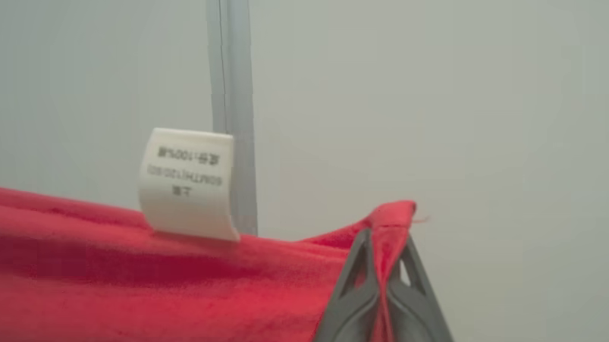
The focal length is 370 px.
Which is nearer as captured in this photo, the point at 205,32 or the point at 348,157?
the point at 348,157

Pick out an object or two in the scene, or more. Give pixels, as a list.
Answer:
- white label (186, 183)

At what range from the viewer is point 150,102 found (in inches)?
22.25

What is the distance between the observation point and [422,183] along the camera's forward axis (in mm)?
433

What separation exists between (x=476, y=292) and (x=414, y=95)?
0.818ft

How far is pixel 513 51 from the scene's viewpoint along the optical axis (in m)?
0.389

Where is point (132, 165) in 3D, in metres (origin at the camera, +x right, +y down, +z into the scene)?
(-0.238, -0.005, 0.582)

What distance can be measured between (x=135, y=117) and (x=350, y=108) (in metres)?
0.307

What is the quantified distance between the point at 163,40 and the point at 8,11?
0.265 m

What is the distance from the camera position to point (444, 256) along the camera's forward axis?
42.8 cm

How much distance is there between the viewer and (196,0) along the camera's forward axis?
52.9 centimetres

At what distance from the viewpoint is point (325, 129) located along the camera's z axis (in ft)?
1.551

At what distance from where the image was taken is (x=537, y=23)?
1.241ft

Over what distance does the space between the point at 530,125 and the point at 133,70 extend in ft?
1.705

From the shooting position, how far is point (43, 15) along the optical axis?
0.612m

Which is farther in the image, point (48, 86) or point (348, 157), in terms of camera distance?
point (48, 86)

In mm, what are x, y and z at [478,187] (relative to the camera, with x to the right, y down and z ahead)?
(203, 18, 410)

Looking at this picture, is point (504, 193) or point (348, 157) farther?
point (348, 157)
